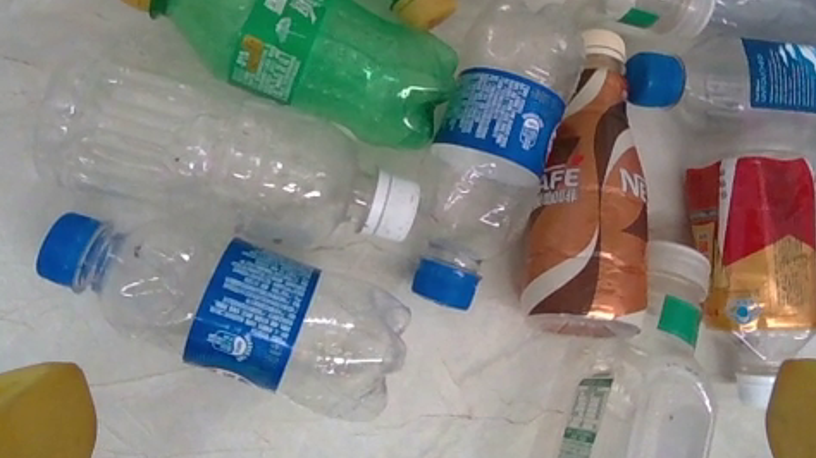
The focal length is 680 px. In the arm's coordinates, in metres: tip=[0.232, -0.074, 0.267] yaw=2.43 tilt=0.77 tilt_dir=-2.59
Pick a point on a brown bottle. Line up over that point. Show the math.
Brown bottle: pixel (584, 283)
Spot straight below the gripper: (290, 356)
Error right in the picture ≈ 0.129 m
Error up in the picture ≈ 0.031 m
Picture right, in the arm's axes = (cos(yaw), sin(yaw)) = (cos(2.43), sin(2.43)) = (-0.757, 0.653)
Picture up, in the arm's axes = (-sin(yaw), cos(yaw)) = (-0.653, -0.757)
Move = error right × picture right + error up × picture up = 0.129 × (-0.757, 0.653) + 0.031 × (-0.653, -0.757) = (-0.118, 0.061) m
Goal = tip + move = (0.232, -0.074) + (-0.118, 0.061) = (0.114, -0.013) m
Distance to move = √((-0.118)² + 0.061²) = 0.133 m
Lined up already (within 0.02 m)? 0.133 ≥ 0.02, so no
